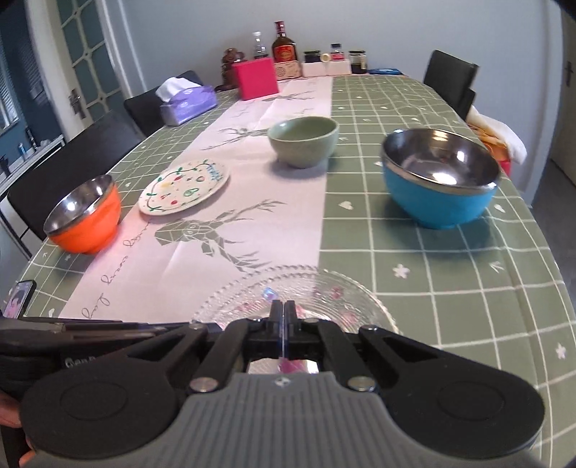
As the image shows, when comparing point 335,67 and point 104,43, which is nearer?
point 335,67

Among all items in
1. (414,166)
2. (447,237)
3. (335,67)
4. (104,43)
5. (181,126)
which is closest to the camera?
(447,237)

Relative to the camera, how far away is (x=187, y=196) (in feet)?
1.19

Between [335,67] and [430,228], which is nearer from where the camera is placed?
[430,228]

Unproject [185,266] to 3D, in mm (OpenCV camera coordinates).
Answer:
(-101, 24, 268)

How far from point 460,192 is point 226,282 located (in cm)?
21.9

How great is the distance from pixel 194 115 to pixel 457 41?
1.09 meters

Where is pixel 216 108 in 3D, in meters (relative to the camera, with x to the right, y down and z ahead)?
(-0.208, -0.414, 0.746)

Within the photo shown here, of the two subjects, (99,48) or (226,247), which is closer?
(226,247)

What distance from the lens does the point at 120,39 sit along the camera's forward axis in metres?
0.92

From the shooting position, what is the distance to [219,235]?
29.5 centimetres

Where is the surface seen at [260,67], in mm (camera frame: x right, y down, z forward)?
(-69, -532, 694)

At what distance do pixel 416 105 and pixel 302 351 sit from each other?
2.123 feet

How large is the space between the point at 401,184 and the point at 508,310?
0.15 metres

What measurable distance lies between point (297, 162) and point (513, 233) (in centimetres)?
28.9

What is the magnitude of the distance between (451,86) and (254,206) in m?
0.64

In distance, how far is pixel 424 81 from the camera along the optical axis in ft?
2.45

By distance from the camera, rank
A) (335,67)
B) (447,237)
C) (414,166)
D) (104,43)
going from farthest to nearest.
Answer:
(104,43) > (335,67) > (414,166) > (447,237)

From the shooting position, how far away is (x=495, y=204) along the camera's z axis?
0.844 feet

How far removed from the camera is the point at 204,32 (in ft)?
2.96

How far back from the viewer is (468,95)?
465mm

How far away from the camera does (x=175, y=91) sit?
67.0 cm

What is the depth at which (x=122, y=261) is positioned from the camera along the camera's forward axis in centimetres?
29.3
